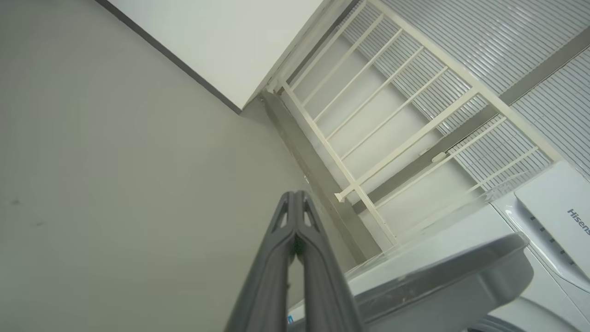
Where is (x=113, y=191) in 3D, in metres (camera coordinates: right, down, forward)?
(-0.544, 0.089, 0.658)

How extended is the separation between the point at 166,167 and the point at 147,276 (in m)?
0.396

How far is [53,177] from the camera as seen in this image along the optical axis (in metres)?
0.559

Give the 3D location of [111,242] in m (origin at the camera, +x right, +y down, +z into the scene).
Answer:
(-0.487, 0.214, 0.580)

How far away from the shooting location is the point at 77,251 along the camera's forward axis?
1.691 feet

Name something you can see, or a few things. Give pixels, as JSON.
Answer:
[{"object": "white railing", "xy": [339, 162]}]

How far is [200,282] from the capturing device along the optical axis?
2.283ft

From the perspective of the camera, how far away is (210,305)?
0.675m

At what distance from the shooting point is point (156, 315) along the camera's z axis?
1.840ft

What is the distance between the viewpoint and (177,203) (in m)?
0.793

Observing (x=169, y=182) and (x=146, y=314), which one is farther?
(x=169, y=182)

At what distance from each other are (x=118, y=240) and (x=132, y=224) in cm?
5.9

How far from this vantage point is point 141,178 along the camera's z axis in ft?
2.466

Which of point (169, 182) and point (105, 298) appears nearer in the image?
point (105, 298)

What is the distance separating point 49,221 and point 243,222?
1.976ft

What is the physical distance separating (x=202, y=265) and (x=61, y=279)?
0.350 m

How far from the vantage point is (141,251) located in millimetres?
622
